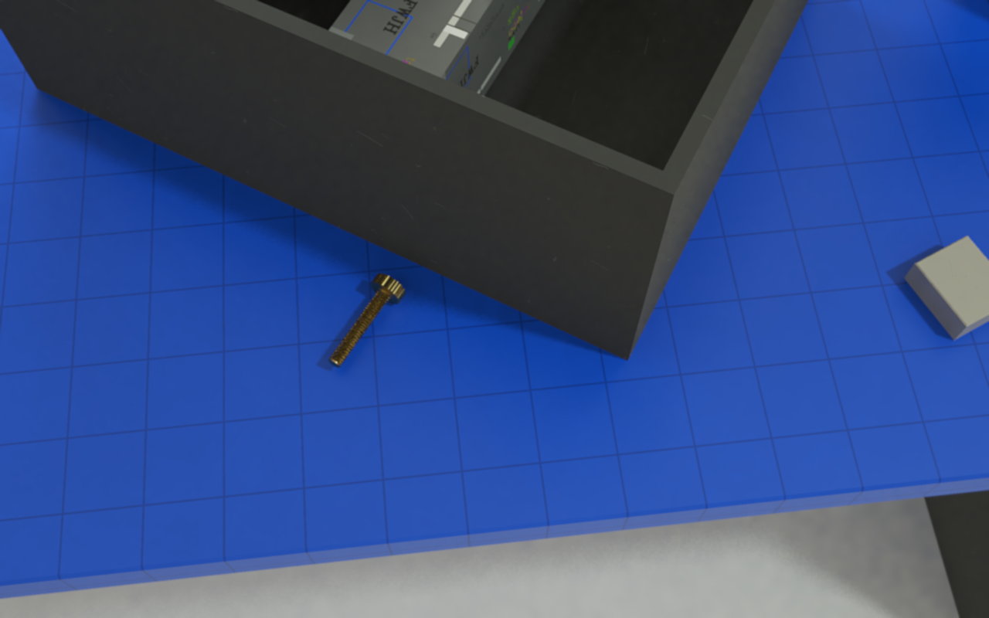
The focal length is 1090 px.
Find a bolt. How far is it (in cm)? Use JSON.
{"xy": [382, 295], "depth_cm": 59.6}
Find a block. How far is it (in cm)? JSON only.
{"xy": [954, 286], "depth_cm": 59.2}
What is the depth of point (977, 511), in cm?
132.6
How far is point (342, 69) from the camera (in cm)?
48.1
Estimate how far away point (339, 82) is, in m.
0.492
